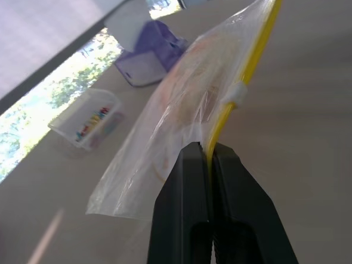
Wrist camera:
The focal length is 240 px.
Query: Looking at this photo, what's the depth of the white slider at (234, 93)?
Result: 8.5 centimetres
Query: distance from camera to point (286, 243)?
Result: 5.6 centimetres
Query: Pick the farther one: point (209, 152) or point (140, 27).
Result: point (140, 27)
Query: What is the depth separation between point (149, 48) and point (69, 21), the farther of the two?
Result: 35.3 centimetres
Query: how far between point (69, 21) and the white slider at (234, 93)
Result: 83.0 centimetres
